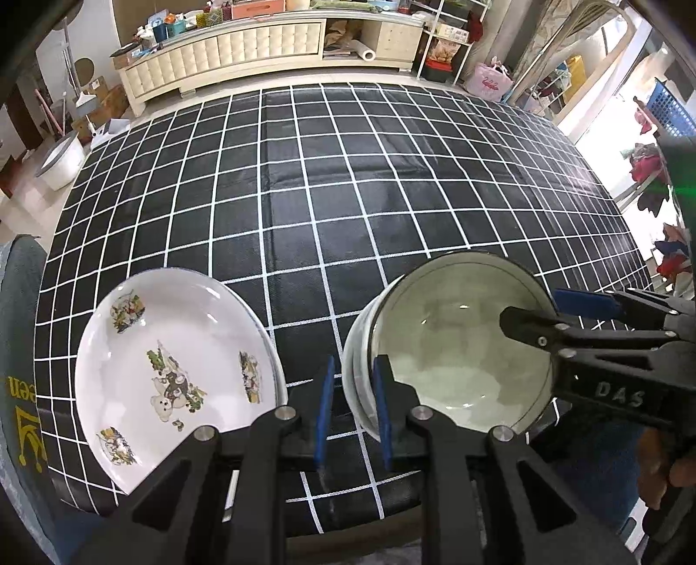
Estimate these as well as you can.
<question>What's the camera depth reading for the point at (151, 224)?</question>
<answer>0.221 m, roughly.</answer>
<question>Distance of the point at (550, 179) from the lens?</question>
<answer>Its depth is about 0.348 m.</answer>
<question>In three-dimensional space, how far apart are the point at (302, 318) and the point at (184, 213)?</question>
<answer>That's roughly 0.173 m.</answer>
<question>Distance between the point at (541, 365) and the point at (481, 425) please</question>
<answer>About 0.047 m apart.</answer>
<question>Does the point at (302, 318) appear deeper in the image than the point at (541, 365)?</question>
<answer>yes</answer>
